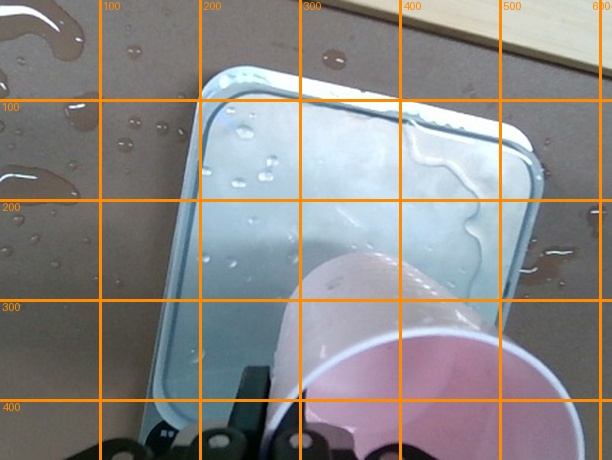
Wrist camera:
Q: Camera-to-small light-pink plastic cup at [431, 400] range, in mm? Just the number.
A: 196
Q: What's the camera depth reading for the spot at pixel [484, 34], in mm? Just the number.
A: 234
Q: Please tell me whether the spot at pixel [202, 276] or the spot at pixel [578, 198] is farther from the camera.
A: spot at pixel [578, 198]
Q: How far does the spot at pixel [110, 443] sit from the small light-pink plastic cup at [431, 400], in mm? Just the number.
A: 117
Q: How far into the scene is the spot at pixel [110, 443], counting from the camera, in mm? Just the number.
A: 116
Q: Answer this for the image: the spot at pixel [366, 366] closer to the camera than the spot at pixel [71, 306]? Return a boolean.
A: true
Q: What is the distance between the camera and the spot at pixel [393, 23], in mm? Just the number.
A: 240
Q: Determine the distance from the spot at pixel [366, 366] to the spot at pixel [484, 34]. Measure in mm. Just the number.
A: 147
